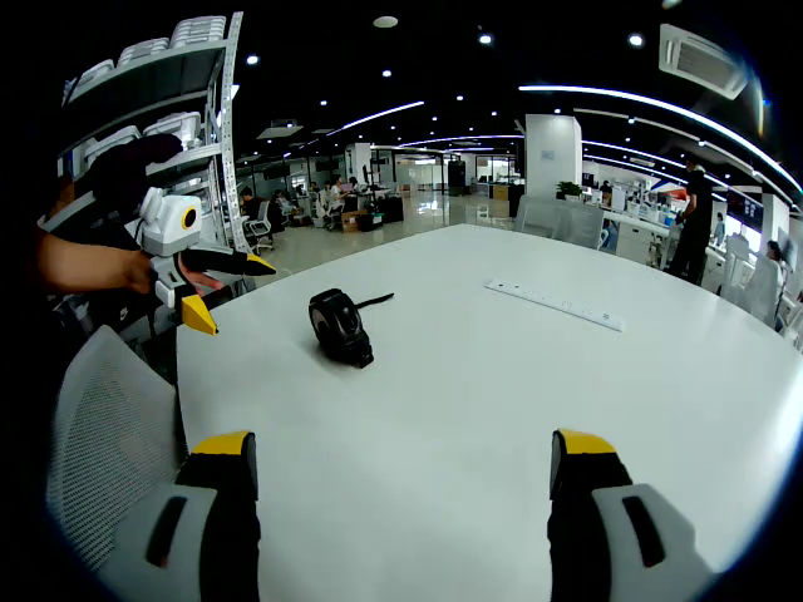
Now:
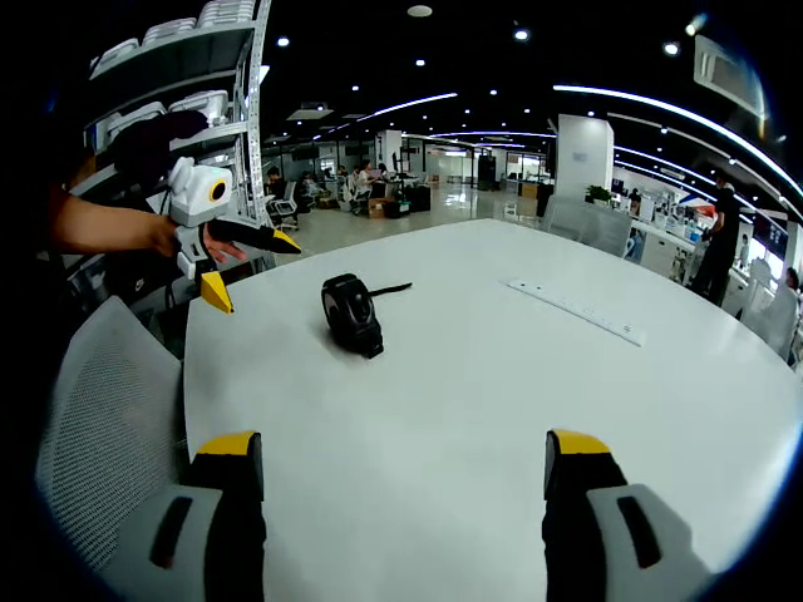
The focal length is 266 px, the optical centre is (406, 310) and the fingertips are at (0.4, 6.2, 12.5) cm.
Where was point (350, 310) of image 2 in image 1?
[339, 323]
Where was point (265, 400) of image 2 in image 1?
[259, 417]
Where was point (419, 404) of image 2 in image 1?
[413, 407]
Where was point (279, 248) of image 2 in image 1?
[254, 271]
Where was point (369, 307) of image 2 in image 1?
[356, 320]
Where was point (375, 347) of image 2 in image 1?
[365, 357]
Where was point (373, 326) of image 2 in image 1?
[361, 337]
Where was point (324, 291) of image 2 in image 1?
[311, 307]
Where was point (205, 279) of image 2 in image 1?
[186, 303]
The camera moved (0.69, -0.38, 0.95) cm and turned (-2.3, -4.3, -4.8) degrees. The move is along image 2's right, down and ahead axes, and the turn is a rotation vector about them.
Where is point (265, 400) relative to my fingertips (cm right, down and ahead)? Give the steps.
In image 1: (259, 417)
Lens distortion: too large to triangulate
Depth by eye ≈ 25.5 cm
Right of the camera ≈ -15.8 cm
Down from the camera ≈ 10.1 cm
Offset = (right, down, depth) − fingertips = (-15.8, 10.1, 25.5) − (0.4, 6.2, 12.5) = (-16.2, 3.9, 13.0) cm
Between the fingers? no
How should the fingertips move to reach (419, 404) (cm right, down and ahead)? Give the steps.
In image 1: (413, 407)
Lens distortion: small
With the camera's turn undone = (413, 407) rotated by (2.3, 4.3, 4.8) degrees = (425, 396)
Parallax in y = 396 − 404 = -8 px, too small to triangulate
Depth by eye ≈ 25.9 cm
Right of the camera ≈ 1.3 cm
Down from the camera ≈ 9.6 cm
Offset = (right, down, depth) − fingertips = (1.3, 9.6, 25.9) − (0.4, 6.2, 12.5) = (0.9, 3.4, 13.4) cm
Between the fingers? no
